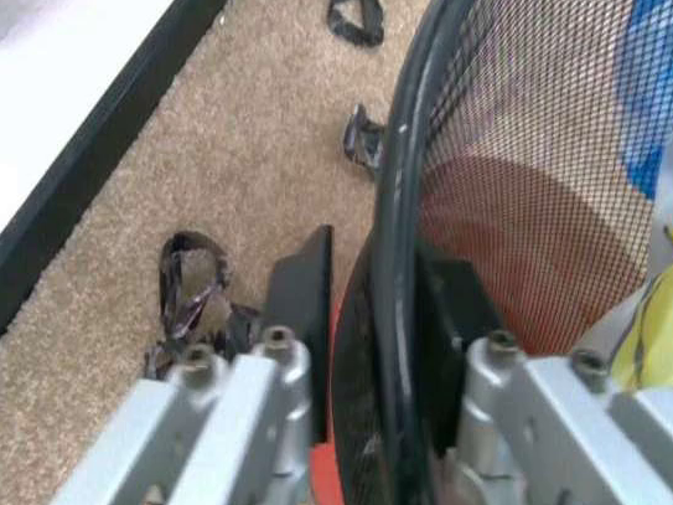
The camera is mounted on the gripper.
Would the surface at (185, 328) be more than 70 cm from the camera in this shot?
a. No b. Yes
a
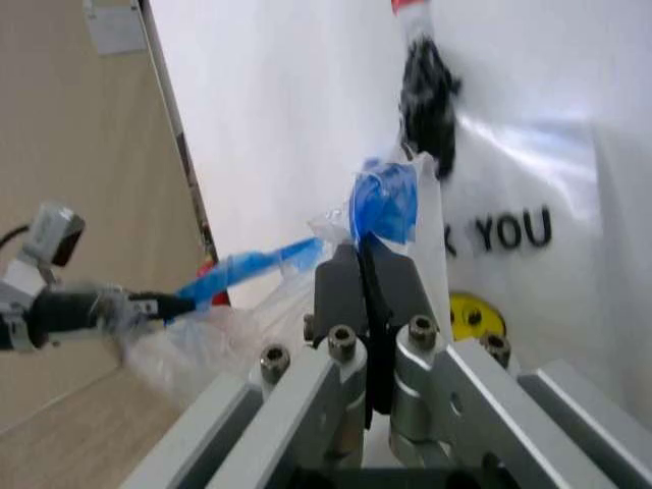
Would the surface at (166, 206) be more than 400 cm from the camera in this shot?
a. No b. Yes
a
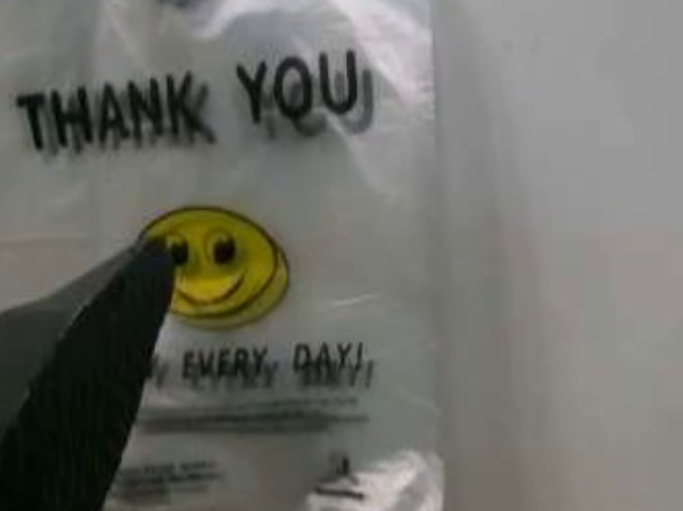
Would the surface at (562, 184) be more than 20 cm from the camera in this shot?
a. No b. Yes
b
